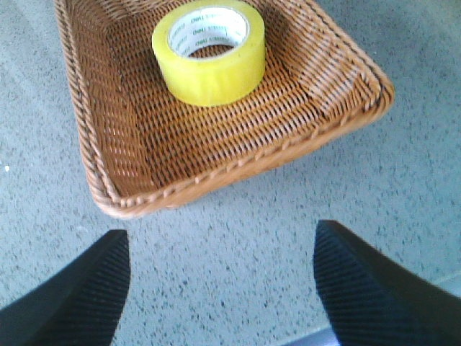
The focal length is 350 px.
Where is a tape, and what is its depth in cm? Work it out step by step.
Location: (215, 81)
Edges: (154, 52), (264, 52)
Span in pixels = 264 − 154 = 110 px
Actual span ≈ 10.6 cm
Distance = focal length × actual span / span in pixels = 350 × 10.6 / 110 = 33.7 cm
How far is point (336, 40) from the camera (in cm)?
31.0
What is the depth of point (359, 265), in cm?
8.6
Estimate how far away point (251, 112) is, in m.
0.347
